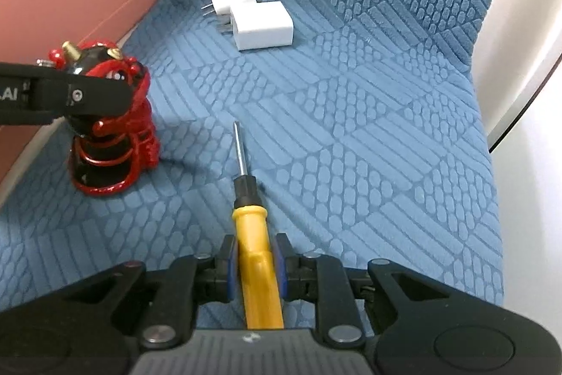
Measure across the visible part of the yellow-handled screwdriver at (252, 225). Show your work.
Actual span ≈ 1.5 cm
Endpoints: (234, 228), (267, 223)
Apparent span = √((267 − 234)² + (228 − 223)²) = 33 px
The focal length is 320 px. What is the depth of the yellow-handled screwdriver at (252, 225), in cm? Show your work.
Distance from the camera = focal length × actual span / apparent span = 320 × 1.5 / 33 = 14.5 cm
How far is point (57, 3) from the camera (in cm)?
19.7
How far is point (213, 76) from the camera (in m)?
0.26
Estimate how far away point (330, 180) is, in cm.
20.6
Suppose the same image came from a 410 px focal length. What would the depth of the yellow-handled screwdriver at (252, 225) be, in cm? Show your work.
Distance from the camera = focal length × actual span / apparent span = 410 × 1.5 / 33 = 18.6 cm
